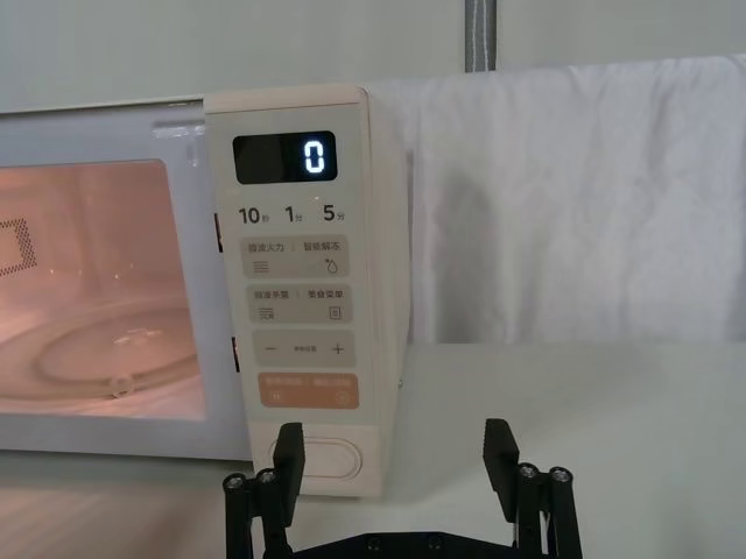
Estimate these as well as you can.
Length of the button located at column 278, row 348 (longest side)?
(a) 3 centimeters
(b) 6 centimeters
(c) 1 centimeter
(b) 6 centimeters

